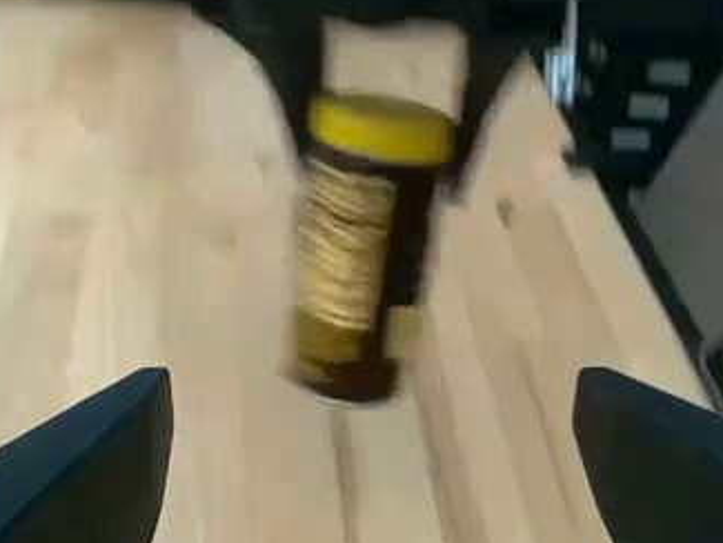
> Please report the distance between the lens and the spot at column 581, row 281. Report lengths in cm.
I'd say 49.6 centimeters.
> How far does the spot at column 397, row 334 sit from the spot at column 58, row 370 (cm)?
They're about 19.8 centimeters apart.
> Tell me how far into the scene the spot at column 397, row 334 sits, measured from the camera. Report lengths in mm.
I'd estimate 279 millimeters.
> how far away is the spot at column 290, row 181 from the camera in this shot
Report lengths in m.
0.511 meters from the camera.
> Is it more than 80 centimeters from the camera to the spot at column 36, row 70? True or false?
False
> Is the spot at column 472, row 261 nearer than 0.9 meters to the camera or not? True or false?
True
